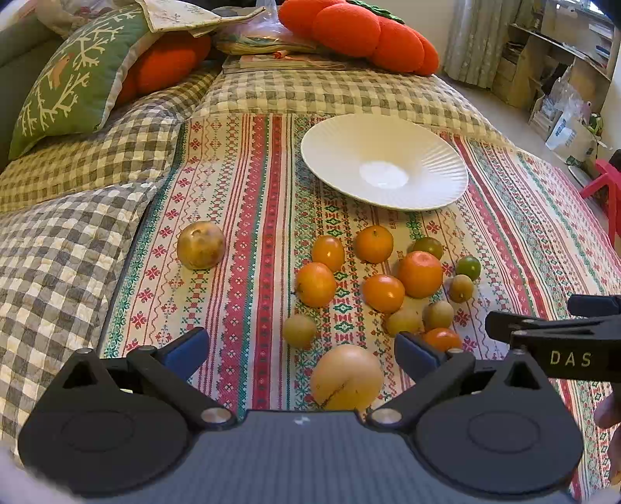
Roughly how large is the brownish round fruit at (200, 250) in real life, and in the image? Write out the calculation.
True size ≈ 4.9 cm
Edge pixels: (200, 220), (200, 270)
Size in the image = 270 - 220 = 50 px
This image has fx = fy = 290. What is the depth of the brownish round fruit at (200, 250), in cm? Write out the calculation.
Distance = focal length * true size / size in the image = 290 * 4.9 / 50 = 28.4 cm
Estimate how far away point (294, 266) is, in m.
0.283
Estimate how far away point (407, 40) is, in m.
0.406
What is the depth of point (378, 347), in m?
0.234
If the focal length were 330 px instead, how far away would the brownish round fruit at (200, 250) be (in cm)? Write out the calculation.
Distance = focal length * true size / size in the image = 330 * 4.9 / 50 = 32.3 cm
